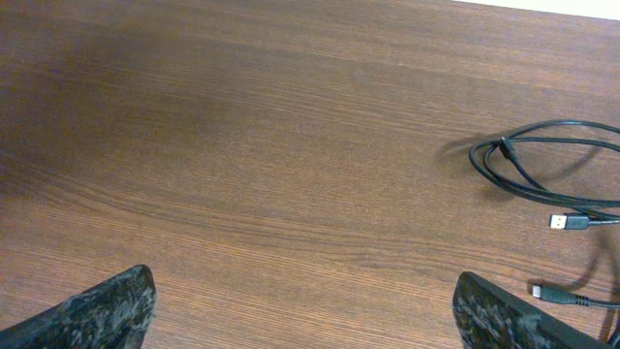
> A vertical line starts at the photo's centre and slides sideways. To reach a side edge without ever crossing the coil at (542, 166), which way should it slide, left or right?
left
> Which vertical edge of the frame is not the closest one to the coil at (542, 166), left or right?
left
